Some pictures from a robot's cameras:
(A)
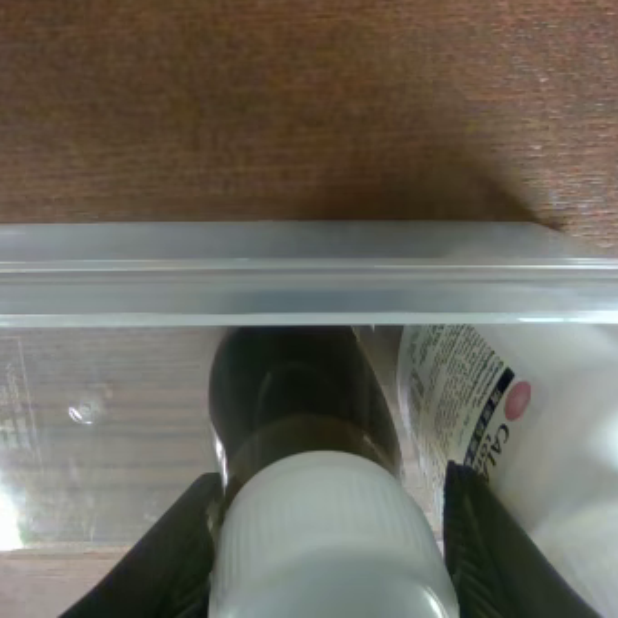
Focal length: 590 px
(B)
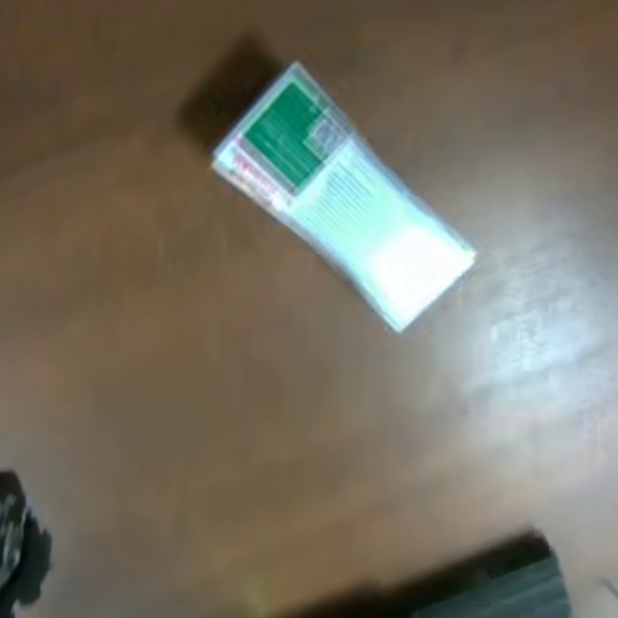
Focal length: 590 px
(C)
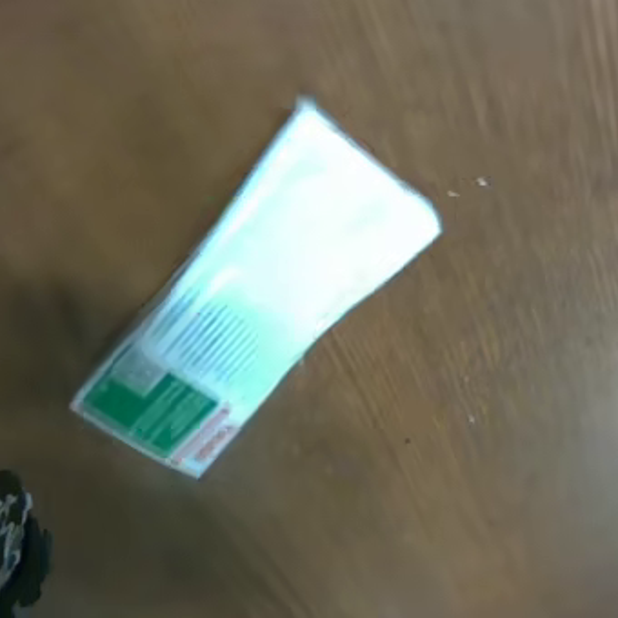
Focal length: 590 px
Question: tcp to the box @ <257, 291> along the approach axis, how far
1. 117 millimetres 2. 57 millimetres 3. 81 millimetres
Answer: 3

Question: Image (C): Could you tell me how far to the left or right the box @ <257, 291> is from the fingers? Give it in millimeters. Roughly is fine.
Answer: 16 millimetres to the left.

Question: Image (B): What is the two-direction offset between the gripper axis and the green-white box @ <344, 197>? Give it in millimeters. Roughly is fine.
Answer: 13 millimetres to the right / 1 millimetre up.

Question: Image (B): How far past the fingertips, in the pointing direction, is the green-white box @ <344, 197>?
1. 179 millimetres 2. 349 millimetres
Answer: 1

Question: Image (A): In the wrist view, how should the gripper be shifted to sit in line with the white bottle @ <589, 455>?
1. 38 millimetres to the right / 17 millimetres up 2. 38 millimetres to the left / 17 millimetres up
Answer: 1

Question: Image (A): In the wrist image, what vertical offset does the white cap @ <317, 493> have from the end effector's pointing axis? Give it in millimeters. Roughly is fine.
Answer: 16 millimetres up.

